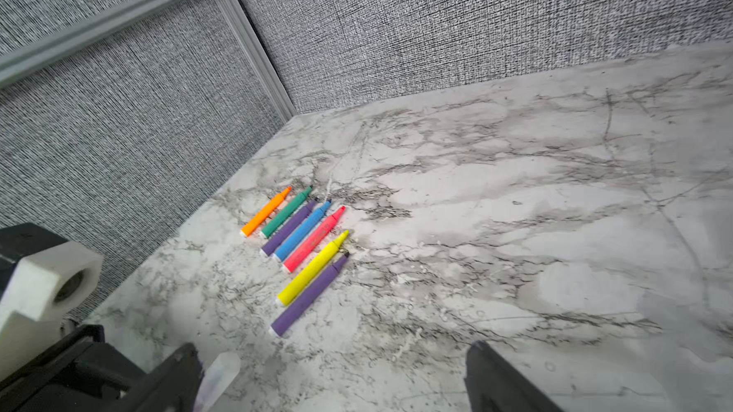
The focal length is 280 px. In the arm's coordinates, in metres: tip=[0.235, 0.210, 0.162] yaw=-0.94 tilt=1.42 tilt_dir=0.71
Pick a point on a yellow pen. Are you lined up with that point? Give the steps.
Yellow pen: at (322, 258)
Where the gripper would land if lowered straight down: below the picture
Error right in the picture ≈ -0.090 m
Error up in the picture ≈ 0.198 m
Picture right, in the arm's axes = (cos(yaw), sin(yaw)) = (cos(-0.94), sin(-0.94)) = (0.590, -0.808)
Picture up, in the arm's axes = (-sin(yaw), cos(yaw)) = (0.808, 0.590)
Move = error right · picture right + error up · picture up = -0.090 · (0.590, -0.808) + 0.198 · (0.808, 0.590) = (0.107, 0.190) m
Goal = tip + move = (0.235, 0.210) + (0.107, 0.190) = (0.342, 0.400) m
Length of the move = √(0.107² + 0.190²) = 0.218 m
Lined up (within 0.02 m)? 0.218 ≥ 0.02, so no
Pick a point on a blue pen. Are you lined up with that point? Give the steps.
Blue pen: at (317, 215)
Where the gripper would land if lowered straight down: below the picture
Error right in the picture ≈ -0.102 m
Error up in the picture ≈ 0.284 m
Picture right, in the arm's axes = (cos(yaw), sin(yaw)) = (cos(-0.94), sin(-0.94)) = (0.590, -0.808)
Picture up, in the arm's axes = (-sin(yaw), cos(yaw)) = (0.808, 0.590)
Move = error right · picture right + error up · picture up = -0.102 · (0.590, -0.808) + 0.284 · (0.808, 0.590) = (0.169, 0.250) m
Goal = tip + move = (0.235, 0.210) + (0.169, 0.250) = (0.404, 0.460) m
Length of the move = √(0.169² + 0.250²) = 0.302 m
Lined up (within 0.02 m)? 0.302 ≥ 0.02, so no
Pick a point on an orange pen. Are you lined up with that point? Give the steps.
Orange pen: at (278, 198)
Where the gripper would land if lowered straight down: below the picture
Error right in the picture ≈ -0.188 m
Error up in the picture ≈ 0.372 m
Picture right, in the arm's axes = (cos(yaw), sin(yaw)) = (cos(-0.94), sin(-0.94)) = (0.590, -0.808)
Picture up, in the arm's axes = (-sin(yaw), cos(yaw)) = (0.808, 0.590)
Move = error right · picture right + error up · picture up = -0.188 · (0.590, -0.808) + 0.372 · (0.808, 0.590) = (0.190, 0.371) m
Goal = tip + move = (0.235, 0.210) + (0.190, 0.371) = (0.425, 0.581) m
Length of the move = √(0.190² + 0.371²) = 0.417 m
Lined up (within 0.02 m)? 0.417 ≥ 0.02, so no
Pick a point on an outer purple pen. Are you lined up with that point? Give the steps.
Outer purple pen: at (319, 284)
Where the gripper would land if lowered straight down: below the picture
Error right in the picture ≈ -0.092 m
Error up in the picture ≈ 0.161 m
Picture right, in the arm's axes = (cos(yaw), sin(yaw)) = (cos(-0.94), sin(-0.94)) = (0.590, -0.808)
Picture up, in the arm's axes = (-sin(yaw), cos(yaw)) = (0.808, 0.590)
Move = error right · picture right + error up · picture up = -0.092 · (0.590, -0.808) + 0.161 · (0.808, 0.590) = (0.076, 0.169) m
Goal = tip + move = (0.235, 0.210) + (0.076, 0.169) = (0.311, 0.379) m
Length of the move = √(0.076² + 0.169²) = 0.185 m
Lined up (within 0.02 m)? 0.185 ≥ 0.02, so no
